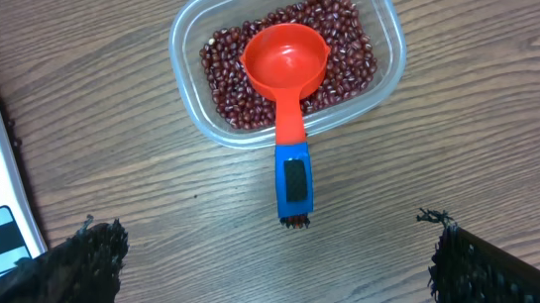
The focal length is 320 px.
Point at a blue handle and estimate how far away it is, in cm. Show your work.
Position in the image: (293, 172)
Opposite edges: (294, 145), (294, 215)
Apparent size = 215 − 145 = 70 px
Real size ≈ 4.4 cm
Depth = focal length × real size ÷ apparent size = 320 × 4.4 ÷ 70 = 20.1 cm
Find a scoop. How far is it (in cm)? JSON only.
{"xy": [284, 54], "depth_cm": 26.8}
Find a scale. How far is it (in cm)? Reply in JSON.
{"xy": [5, 238], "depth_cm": 27.6}
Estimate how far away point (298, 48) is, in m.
0.27
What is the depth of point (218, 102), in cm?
25.7
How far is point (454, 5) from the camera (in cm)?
29.6
